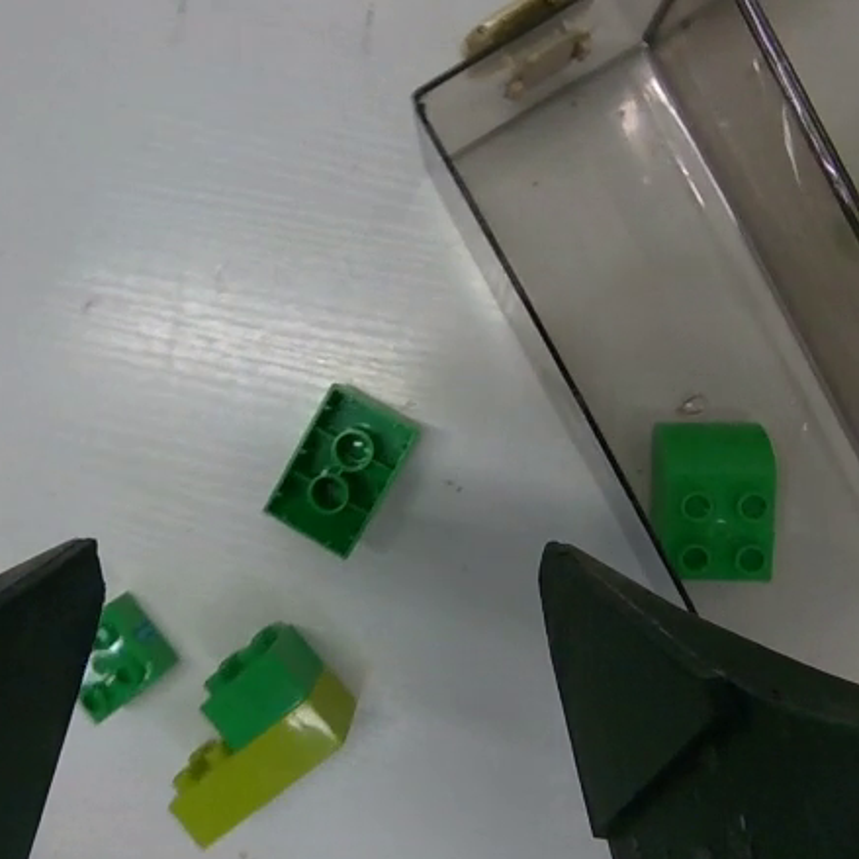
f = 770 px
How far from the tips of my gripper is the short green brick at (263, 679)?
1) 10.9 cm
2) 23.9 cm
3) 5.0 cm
1
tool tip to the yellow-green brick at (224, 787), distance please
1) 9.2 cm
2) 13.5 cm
2
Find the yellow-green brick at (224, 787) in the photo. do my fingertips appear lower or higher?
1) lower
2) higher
2
